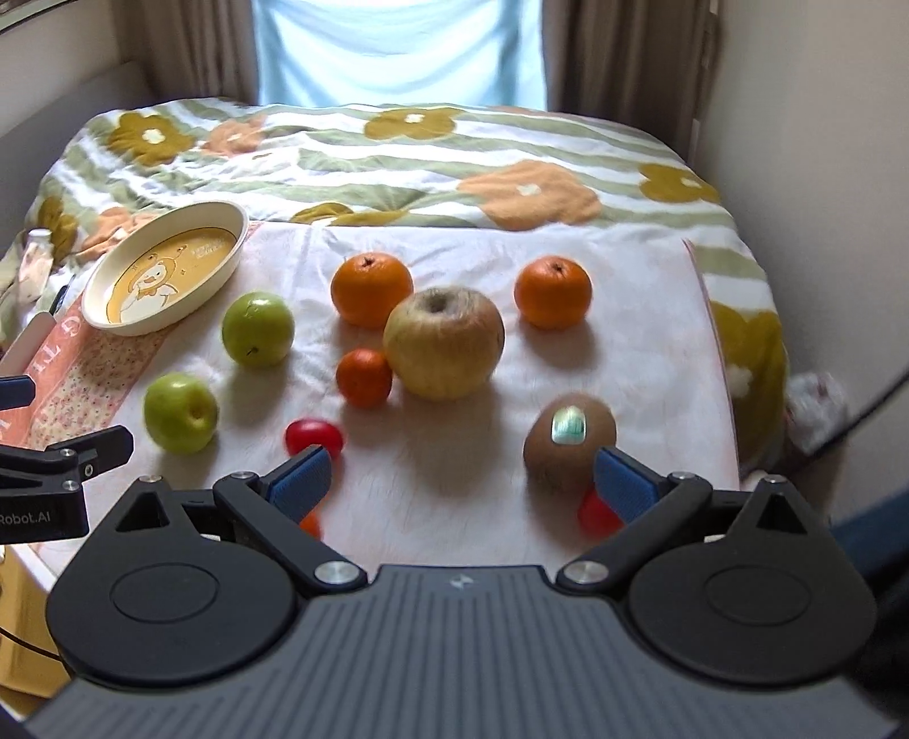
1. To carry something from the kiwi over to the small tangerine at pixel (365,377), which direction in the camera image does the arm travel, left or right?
left
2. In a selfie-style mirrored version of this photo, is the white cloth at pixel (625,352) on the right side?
no
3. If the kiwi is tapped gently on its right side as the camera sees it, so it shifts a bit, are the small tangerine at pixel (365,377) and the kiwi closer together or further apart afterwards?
closer together
